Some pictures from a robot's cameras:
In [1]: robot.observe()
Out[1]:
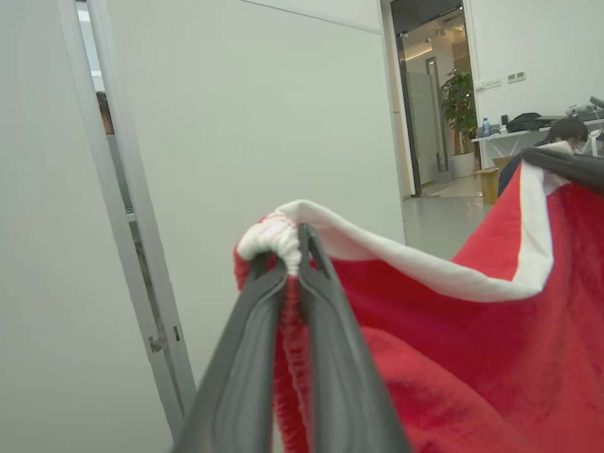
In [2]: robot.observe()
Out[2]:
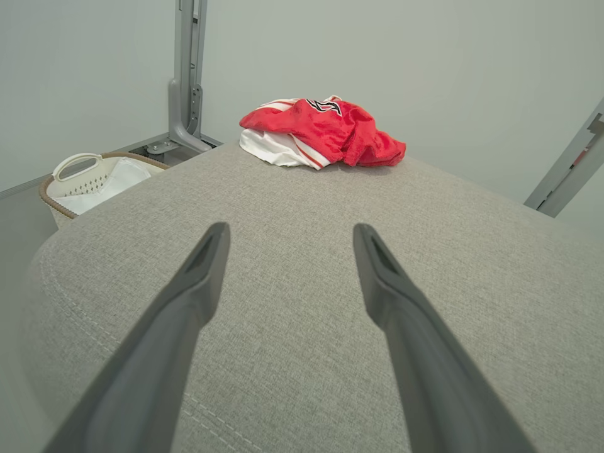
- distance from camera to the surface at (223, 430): 0.18 meters
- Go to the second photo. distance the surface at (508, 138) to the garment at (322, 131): 0.54 meters
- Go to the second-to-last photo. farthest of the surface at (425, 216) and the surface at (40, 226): the surface at (425, 216)
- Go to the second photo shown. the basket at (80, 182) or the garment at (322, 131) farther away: the basket
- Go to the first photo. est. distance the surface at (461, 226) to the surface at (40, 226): 3.13 meters
